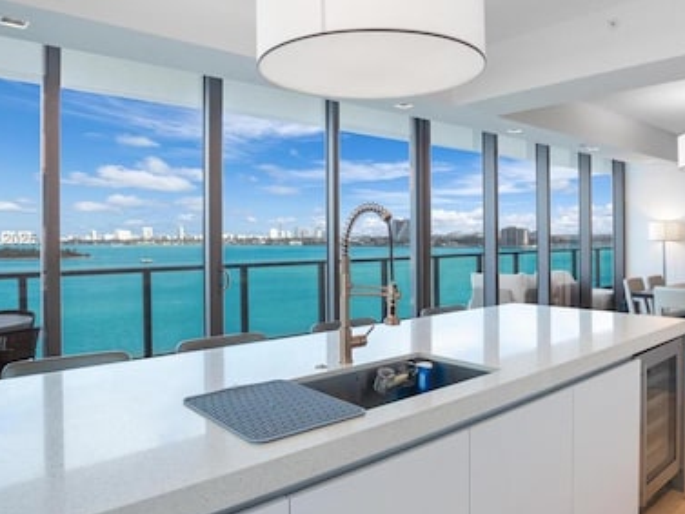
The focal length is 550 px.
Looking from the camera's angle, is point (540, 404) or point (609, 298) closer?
point (540, 404)

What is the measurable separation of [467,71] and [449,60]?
0.26 ft

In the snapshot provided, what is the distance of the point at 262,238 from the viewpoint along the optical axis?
176 inches

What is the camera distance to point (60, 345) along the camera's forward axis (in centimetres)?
335

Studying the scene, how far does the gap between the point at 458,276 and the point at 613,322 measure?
3344mm

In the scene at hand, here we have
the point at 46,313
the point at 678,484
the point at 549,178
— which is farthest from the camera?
the point at 549,178

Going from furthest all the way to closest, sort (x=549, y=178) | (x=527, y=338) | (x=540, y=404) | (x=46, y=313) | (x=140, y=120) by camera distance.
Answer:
(x=549, y=178) > (x=140, y=120) > (x=46, y=313) > (x=527, y=338) > (x=540, y=404)

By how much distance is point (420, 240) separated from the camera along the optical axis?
5017 millimetres

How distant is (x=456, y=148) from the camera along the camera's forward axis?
567 centimetres

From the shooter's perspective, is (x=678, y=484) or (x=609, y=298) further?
(x=609, y=298)

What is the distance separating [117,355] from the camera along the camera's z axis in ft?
7.34

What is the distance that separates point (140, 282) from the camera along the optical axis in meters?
4.64

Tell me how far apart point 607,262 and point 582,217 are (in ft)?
3.64

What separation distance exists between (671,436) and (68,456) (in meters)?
2.72

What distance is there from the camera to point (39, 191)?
3.29 meters

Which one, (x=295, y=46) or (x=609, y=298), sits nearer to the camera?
(x=295, y=46)

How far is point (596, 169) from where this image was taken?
25.5ft

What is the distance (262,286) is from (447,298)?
207 cm

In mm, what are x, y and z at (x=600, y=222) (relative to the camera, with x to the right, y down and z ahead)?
(3828, -515, 7829)

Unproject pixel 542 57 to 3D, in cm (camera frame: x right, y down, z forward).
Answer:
(140, -140, 369)

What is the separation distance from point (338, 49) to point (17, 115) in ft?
7.81

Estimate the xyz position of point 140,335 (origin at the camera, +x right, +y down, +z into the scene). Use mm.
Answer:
(-1657, 642, 4751)

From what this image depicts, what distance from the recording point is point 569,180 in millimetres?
7223
